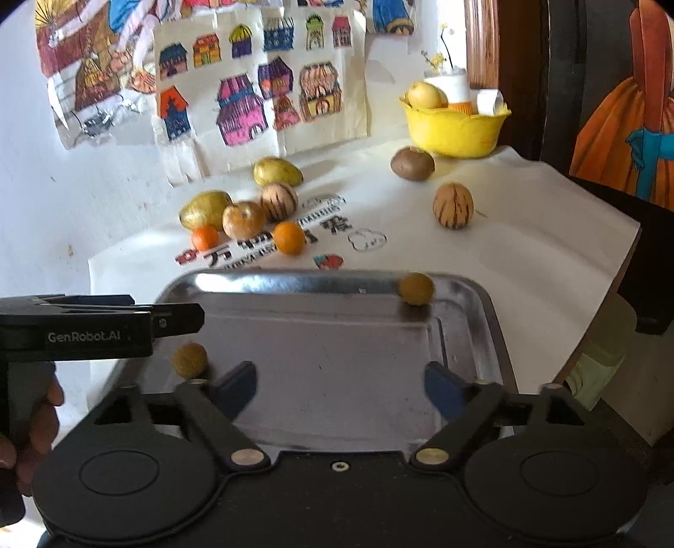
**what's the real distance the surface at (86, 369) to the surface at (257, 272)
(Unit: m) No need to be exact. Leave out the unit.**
0.21

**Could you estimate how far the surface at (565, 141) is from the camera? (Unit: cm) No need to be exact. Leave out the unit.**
60

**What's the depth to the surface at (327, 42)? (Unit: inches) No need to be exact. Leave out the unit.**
16

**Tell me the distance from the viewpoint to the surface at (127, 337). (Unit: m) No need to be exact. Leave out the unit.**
0.11

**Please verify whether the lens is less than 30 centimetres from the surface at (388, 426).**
Yes

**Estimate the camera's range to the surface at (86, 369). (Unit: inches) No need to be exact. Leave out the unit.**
9

